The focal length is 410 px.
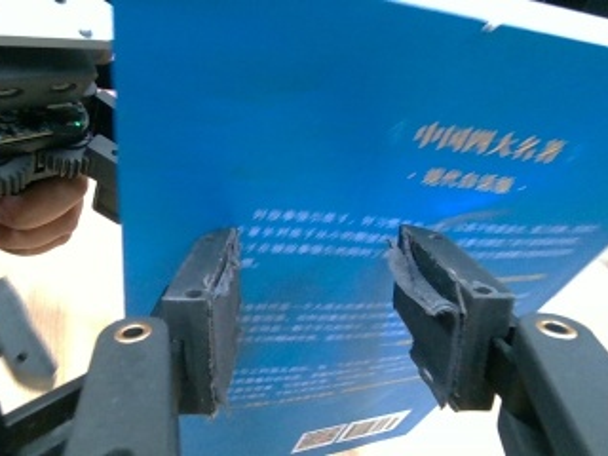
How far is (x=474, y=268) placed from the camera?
81 mm

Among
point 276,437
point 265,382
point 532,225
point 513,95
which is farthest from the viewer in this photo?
point 276,437

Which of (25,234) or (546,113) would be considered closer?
(546,113)

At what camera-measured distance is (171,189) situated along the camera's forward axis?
102 mm

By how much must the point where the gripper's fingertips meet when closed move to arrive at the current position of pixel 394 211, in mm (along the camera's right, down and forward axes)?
(21, -11, -3)

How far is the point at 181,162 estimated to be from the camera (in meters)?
0.10

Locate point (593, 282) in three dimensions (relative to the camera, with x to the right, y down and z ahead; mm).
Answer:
(196, 37, 289)

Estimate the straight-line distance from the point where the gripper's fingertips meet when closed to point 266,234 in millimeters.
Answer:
15

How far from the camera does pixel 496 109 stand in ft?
0.35

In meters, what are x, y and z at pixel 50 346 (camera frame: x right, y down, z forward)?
(-0.163, 0.076, 0.256)

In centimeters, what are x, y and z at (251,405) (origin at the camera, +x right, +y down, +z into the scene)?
(-2.3, 7.9, 18.3)

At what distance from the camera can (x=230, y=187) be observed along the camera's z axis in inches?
4.11

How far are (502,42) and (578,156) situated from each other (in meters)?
0.05

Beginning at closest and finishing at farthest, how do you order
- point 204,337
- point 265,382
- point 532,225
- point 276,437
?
1. point 204,337
2. point 532,225
3. point 265,382
4. point 276,437

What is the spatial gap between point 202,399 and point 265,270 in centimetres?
5.4

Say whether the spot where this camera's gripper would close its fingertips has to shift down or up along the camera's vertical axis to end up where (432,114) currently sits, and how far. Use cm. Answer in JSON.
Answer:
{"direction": "up", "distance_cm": 3.4}

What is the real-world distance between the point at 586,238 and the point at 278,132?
125mm

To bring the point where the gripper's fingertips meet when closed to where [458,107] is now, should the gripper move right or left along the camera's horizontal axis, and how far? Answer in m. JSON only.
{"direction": "right", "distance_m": 0.035}

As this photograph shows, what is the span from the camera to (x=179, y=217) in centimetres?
10.8

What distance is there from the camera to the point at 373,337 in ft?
0.55

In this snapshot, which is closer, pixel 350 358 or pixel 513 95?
pixel 513 95

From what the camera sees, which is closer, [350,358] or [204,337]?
[204,337]

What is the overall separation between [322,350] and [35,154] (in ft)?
0.46

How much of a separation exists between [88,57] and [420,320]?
0.478ft

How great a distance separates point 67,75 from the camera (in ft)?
0.47

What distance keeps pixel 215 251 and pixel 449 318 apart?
0.05m

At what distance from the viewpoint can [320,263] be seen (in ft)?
0.42
